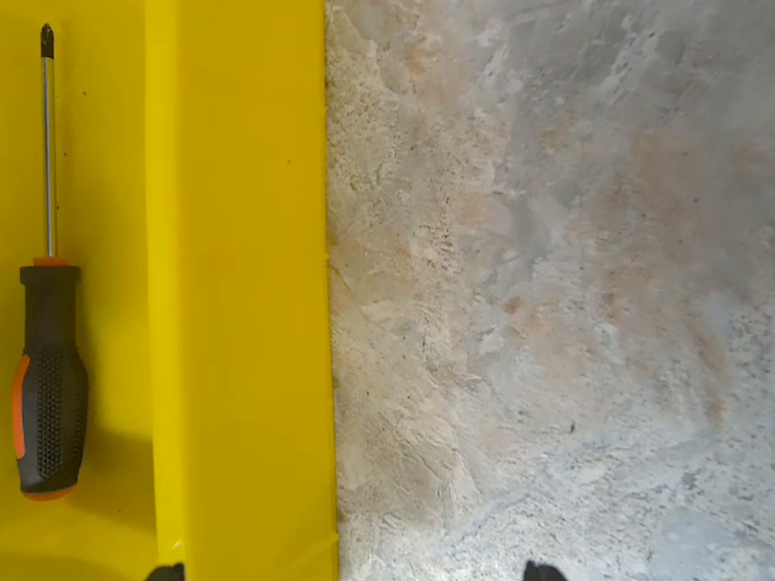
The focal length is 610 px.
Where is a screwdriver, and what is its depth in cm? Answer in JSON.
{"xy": [53, 390], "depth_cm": 26.0}
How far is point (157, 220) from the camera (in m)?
0.155
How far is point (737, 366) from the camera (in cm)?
14.7
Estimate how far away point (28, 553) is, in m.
0.250
